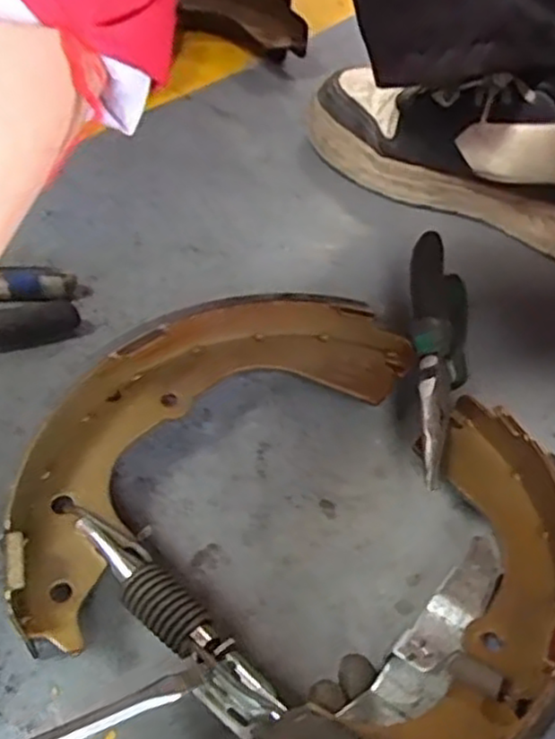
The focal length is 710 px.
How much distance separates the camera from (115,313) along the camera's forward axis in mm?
445

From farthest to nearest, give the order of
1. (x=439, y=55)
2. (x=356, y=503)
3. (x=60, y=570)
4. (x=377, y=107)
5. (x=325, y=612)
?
(x=377, y=107) > (x=439, y=55) > (x=356, y=503) > (x=325, y=612) > (x=60, y=570)

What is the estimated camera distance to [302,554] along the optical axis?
34.7cm

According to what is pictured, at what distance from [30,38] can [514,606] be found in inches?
10.61

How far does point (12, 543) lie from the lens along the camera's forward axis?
0.916 feet

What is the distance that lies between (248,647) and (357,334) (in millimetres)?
180

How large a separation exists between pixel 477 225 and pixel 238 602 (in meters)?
0.332

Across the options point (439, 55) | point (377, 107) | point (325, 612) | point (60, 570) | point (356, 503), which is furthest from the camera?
point (377, 107)

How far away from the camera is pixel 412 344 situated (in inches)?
15.31

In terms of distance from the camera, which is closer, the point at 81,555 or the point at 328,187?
the point at 81,555

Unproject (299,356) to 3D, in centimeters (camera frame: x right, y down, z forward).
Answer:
(1.2, -0.7, 39.5)

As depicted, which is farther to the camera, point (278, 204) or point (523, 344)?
point (278, 204)

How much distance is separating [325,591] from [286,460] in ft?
0.250

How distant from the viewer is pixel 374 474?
0.384 metres

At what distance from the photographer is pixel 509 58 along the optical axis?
17.19 inches

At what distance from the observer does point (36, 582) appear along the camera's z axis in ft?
0.967

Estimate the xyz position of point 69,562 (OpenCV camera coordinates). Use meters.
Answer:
(-0.090, 0.083, 0.303)

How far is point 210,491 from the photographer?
1.207 feet

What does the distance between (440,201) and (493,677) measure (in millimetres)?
363

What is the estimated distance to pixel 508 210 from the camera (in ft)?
1.690

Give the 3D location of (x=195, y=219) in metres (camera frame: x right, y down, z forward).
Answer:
(-0.058, -0.104, 0.516)

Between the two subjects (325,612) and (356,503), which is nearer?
(325,612)

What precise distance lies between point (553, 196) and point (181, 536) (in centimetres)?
34.1
